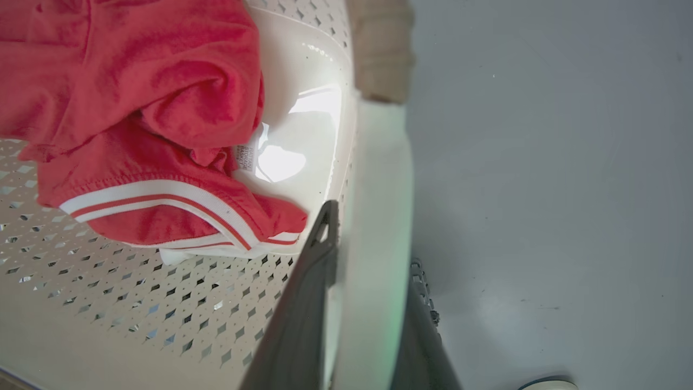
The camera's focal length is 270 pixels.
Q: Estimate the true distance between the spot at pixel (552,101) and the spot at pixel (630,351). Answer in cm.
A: The distance is about 53.7 cm.
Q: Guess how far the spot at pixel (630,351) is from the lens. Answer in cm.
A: Roughly 49.9 cm from the viewpoint.
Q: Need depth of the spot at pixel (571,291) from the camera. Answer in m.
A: The depth is 0.473 m.
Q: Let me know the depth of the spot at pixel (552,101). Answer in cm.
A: Around 38.0 cm.
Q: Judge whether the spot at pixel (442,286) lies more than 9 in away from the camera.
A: Yes
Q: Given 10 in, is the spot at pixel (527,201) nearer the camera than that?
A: No
